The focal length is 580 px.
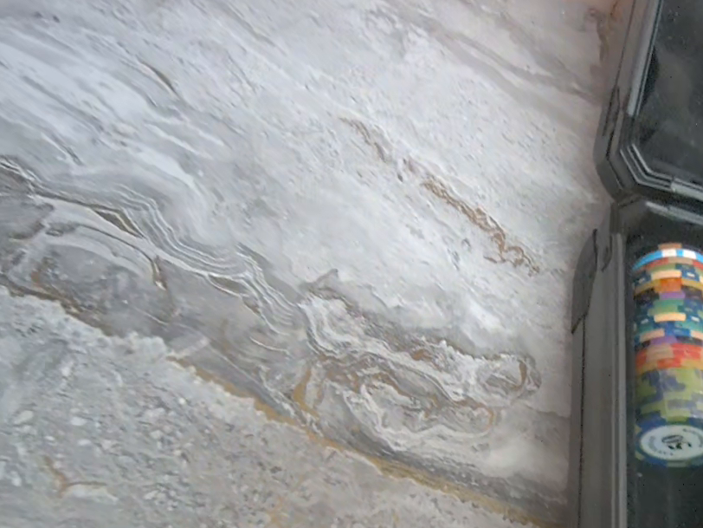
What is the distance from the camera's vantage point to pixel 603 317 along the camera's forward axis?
20.9 centimetres

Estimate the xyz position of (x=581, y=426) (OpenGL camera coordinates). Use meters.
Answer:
(0.087, -0.058, -0.206)

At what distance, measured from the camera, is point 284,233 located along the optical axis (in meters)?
0.274

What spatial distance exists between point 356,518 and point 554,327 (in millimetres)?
117

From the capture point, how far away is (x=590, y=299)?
0.756ft

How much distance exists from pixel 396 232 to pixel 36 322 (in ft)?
0.458

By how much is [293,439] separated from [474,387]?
0.240ft

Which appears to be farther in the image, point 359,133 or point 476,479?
point 359,133

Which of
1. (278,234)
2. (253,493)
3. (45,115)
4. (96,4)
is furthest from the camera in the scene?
(96,4)

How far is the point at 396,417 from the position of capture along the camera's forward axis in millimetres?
228

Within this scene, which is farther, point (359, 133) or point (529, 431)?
point (359, 133)

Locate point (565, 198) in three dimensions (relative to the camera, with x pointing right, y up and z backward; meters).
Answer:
(0.116, 0.033, -0.300)

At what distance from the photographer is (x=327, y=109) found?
1.051ft

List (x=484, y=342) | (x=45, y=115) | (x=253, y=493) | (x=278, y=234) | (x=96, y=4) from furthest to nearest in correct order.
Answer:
(x=96, y=4)
(x=45, y=115)
(x=278, y=234)
(x=484, y=342)
(x=253, y=493)

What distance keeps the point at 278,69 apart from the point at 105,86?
78 mm

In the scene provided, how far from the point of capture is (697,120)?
24.9 cm

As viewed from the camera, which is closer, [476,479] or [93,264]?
[476,479]

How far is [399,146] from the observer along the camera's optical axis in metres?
0.310

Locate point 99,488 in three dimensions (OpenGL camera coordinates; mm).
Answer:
(-78, -70, -211)

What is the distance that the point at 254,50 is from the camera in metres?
0.339

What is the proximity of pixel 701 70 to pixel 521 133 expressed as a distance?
10.1 cm

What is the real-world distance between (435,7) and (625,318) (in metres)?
0.254

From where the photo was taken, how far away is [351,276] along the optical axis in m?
0.264
